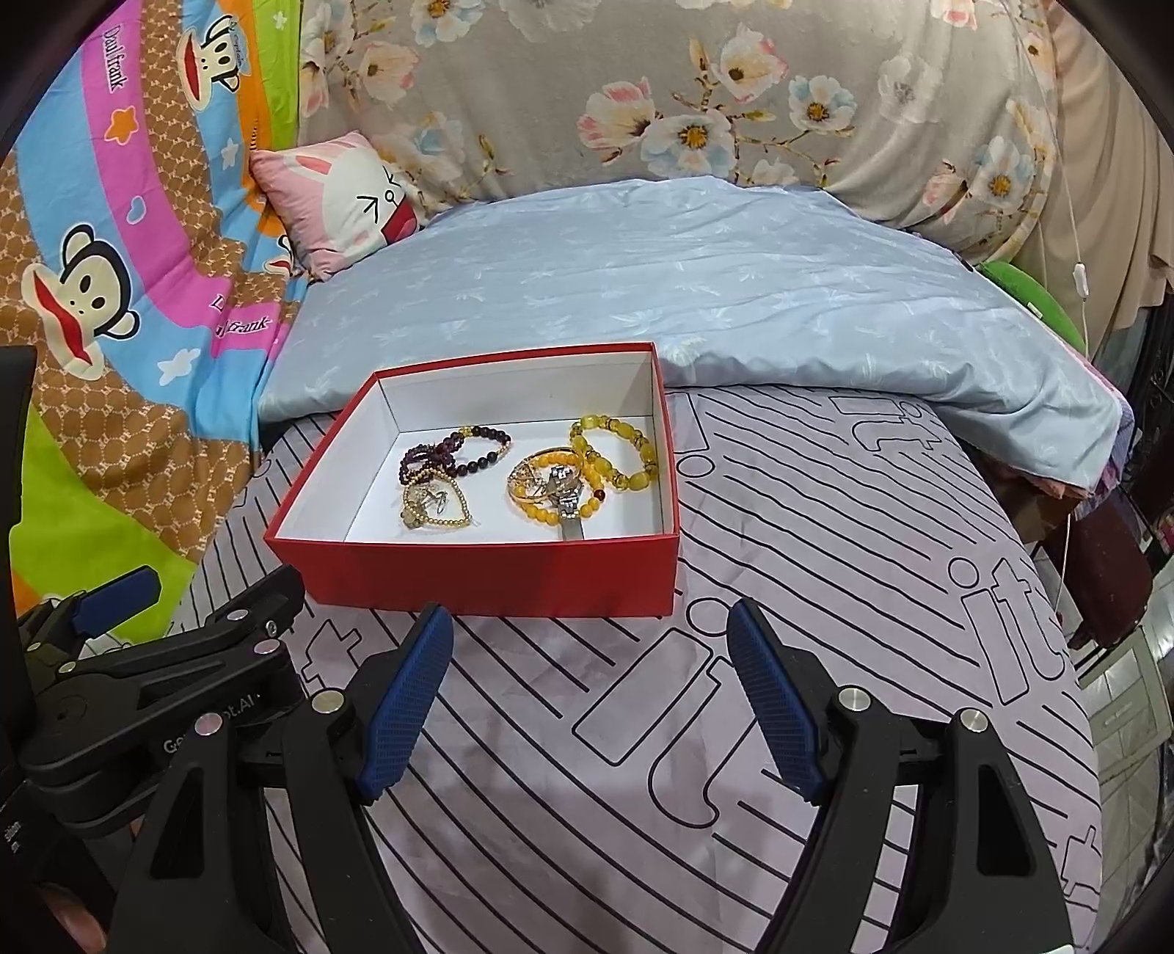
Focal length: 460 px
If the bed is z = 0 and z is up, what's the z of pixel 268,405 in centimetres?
roughly 3.3 centimeters
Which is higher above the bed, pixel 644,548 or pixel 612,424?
pixel 644,548
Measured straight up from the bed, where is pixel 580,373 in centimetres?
roughly 3.8 centimeters
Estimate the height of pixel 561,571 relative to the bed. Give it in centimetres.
roughly 4.5 centimeters
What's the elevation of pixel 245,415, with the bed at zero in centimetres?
roughly 3.6 centimeters
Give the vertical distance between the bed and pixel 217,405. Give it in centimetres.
roughly 5.4 centimeters
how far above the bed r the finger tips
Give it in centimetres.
roughly 9.6 centimeters
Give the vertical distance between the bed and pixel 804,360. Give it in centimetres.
roughly 2.5 centimeters
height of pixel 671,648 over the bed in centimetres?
roughly 0.0 centimeters
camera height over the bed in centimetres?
roughly 21.4 centimeters
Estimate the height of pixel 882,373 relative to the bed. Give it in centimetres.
roughly 1.8 centimeters
